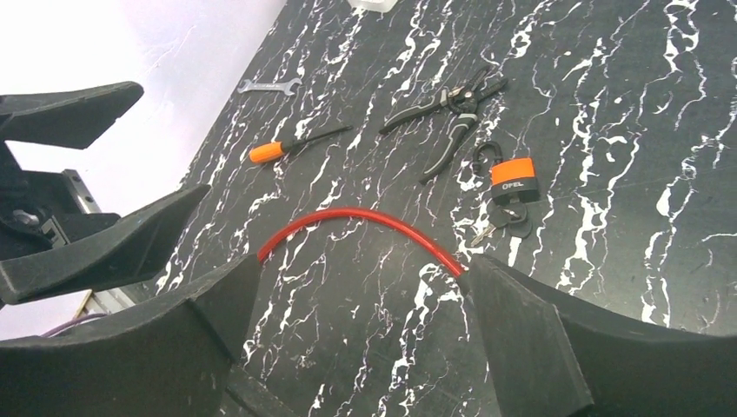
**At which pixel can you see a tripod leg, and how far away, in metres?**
This photo doesn't show any tripod leg.

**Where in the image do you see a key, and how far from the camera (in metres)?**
(513, 219), 0.374 m

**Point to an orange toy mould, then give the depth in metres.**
This photo doesn't show any orange toy mould.

